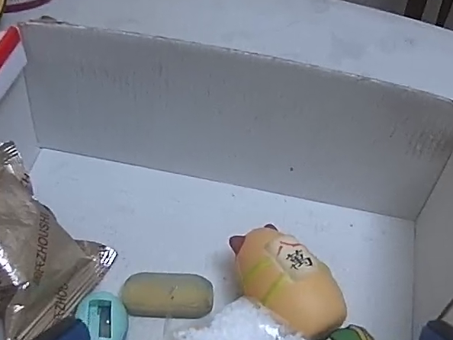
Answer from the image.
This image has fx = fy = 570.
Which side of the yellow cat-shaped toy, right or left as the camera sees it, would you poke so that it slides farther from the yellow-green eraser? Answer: Left
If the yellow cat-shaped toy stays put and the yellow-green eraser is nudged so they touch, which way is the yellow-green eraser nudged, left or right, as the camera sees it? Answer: Right
